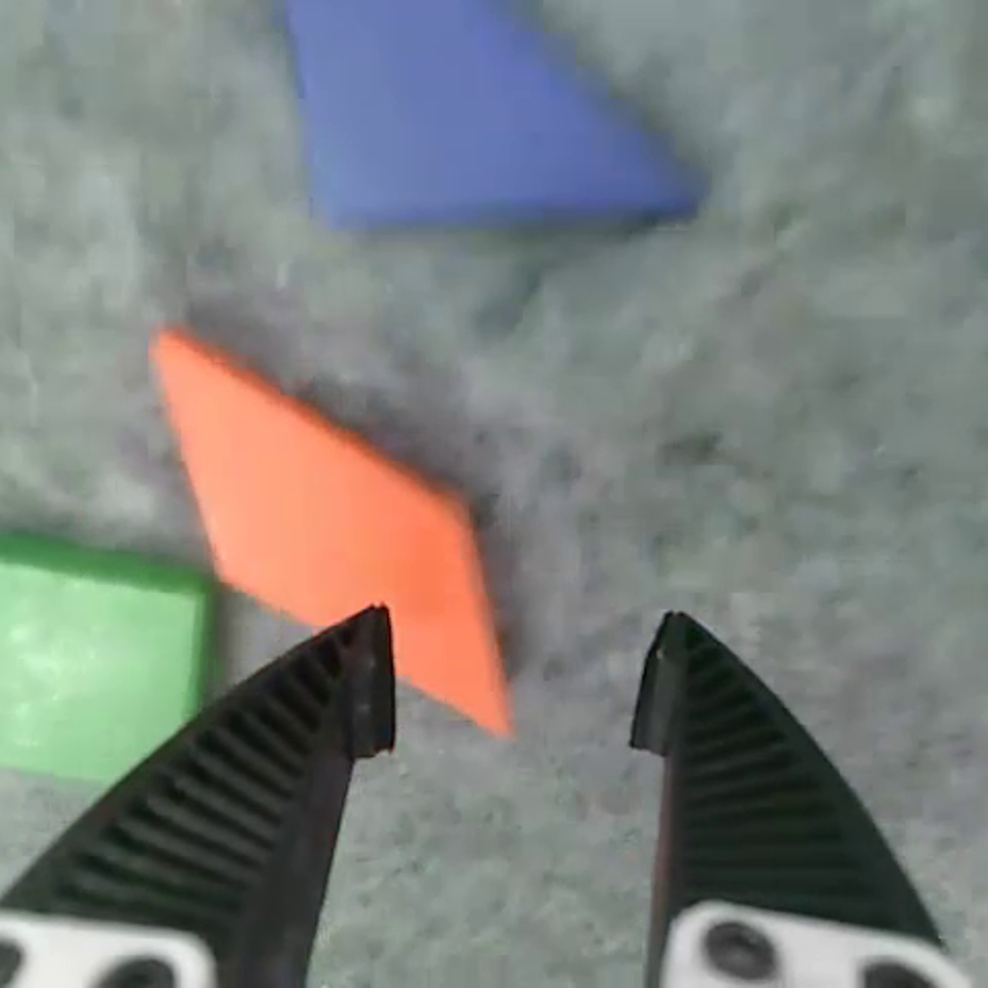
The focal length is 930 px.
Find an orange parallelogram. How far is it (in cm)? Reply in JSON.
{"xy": [326, 525], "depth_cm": 12.7}
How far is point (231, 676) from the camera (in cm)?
14.6
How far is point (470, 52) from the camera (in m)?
0.108
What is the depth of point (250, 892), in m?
0.080
